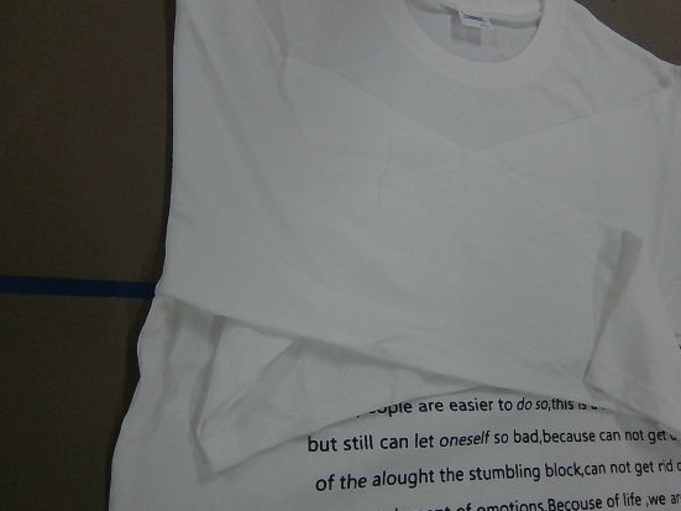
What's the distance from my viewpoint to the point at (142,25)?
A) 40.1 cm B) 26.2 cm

A

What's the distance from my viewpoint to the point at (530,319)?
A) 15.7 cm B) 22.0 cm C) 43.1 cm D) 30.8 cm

C

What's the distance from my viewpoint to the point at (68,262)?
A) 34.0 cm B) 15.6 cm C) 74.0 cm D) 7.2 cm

A

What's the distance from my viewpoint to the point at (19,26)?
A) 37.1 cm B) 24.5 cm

A

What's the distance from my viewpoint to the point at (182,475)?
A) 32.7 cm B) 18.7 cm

A

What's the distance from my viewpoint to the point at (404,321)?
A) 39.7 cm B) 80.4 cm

A

